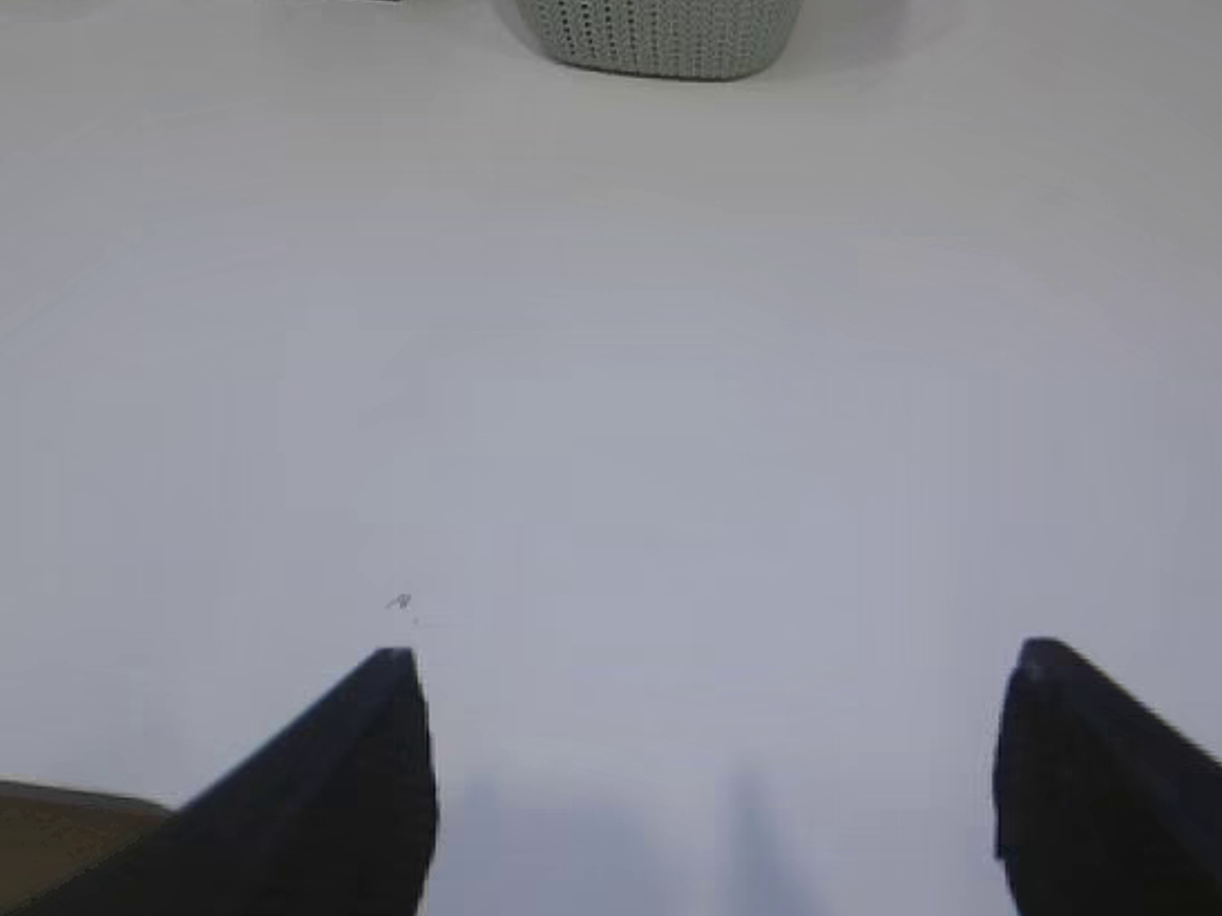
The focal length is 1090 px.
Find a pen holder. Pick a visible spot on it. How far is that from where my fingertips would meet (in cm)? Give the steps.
Where the fingertips would meet: at (709, 673), depth: about 12.1 cm
Pen holder: at (698, 16), depth: about 49.3 cm
Ahead = object depth - fingertip depth = 49.3 - 12.1 = 37.2 cm
Right of the fingertips: about -0.9 cm
Down from the fingertips: about -21.6 cm
Straight-line distance = sqrt(ahead^2 + right^2 + down^2) = sqrt(37.2^2 + (-0.9)^2 + (-21.6)^2) = 43.0 cm
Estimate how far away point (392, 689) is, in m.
0.104
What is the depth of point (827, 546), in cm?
37.9
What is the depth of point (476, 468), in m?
0.395
